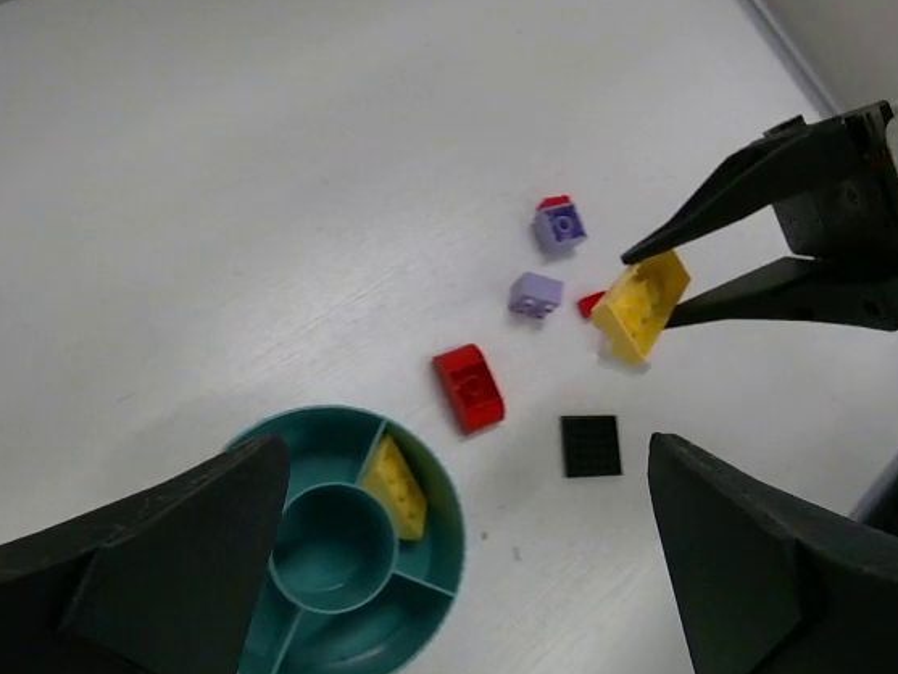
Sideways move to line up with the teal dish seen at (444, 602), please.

1.8 cm to the left

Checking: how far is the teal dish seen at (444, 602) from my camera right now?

34.4 cm

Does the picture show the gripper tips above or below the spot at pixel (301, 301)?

below

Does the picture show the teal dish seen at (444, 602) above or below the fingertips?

below

